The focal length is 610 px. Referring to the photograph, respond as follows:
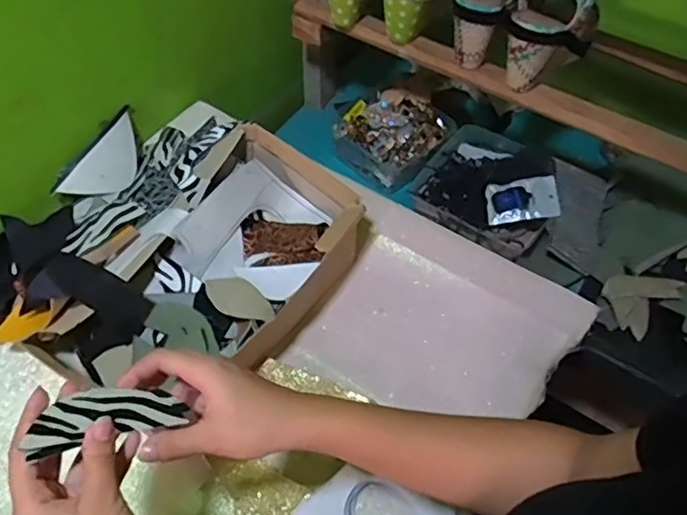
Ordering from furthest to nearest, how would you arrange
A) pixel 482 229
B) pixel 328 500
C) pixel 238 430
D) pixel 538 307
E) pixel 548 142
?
pixel 548 142, pixel 482 229, pixel 538 307, pixel 328 500, pixel 238 430

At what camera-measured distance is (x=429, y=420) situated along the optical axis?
1.406ft

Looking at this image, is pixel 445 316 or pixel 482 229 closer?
pixel 445 316

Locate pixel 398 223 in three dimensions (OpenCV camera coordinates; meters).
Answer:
(0.069, -0.042, 0.768)

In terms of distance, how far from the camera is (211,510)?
1.925 feet

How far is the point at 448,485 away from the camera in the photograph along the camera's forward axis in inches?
16.60

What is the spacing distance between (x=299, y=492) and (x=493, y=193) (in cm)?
53.3

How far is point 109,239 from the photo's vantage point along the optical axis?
0.69m

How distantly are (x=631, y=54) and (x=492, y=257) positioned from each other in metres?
0.36

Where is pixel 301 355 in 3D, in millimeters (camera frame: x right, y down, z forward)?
(-48, 112, 690)

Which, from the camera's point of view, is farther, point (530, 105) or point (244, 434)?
point (530, 105)

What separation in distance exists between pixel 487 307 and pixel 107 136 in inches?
20.24

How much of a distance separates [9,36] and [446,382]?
0.59 metres

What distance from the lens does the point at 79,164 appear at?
742 mm

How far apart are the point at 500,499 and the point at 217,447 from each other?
19.5 cm

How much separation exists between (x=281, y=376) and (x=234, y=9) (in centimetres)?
56.5

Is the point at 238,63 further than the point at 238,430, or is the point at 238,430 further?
the point at 238,63

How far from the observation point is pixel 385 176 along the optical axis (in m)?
0.97

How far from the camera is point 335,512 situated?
56.0cm

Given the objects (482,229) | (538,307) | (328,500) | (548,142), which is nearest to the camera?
(328,500)

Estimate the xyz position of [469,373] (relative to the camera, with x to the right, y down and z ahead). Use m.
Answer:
(0.143, 0.132, 0.692)

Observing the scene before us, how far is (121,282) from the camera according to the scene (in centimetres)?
62.0

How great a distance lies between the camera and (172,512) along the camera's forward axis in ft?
1.92
